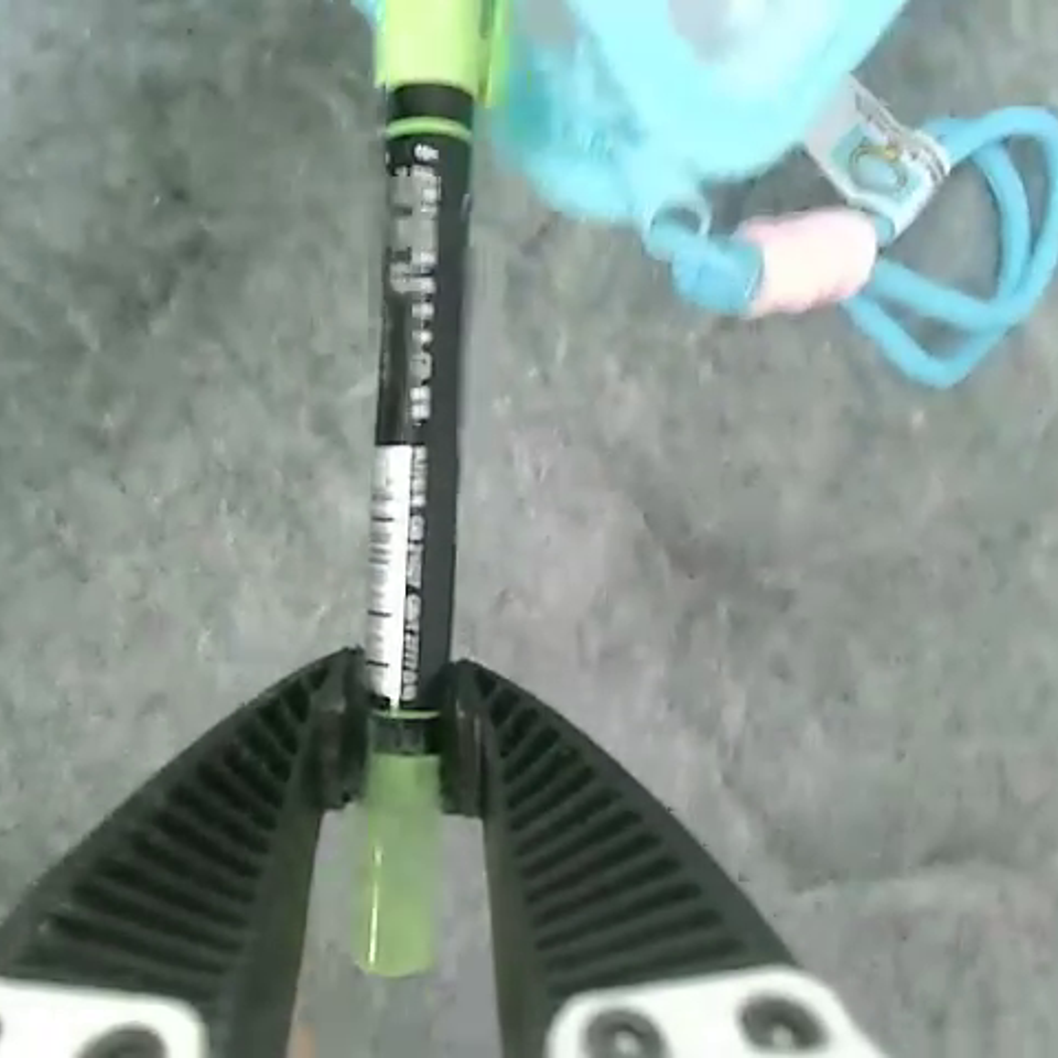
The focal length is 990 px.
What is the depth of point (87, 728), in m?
0.237
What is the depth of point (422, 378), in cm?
12.6
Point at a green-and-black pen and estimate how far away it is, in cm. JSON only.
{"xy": [415, 441], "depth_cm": 12.6}
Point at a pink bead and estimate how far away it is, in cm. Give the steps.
Position in the image: (787, 263)
Edges: (763, 266), (875, 251)
Apparent span = √((875 − 763)² + (266 − 251)²) = 113 px
Real span ≈ 2.6 cm
Distance = focal length × real span ÷ apparent span = 990 × 2.6 ÷ 113 = 22.8 cm
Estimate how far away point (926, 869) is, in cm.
25.4
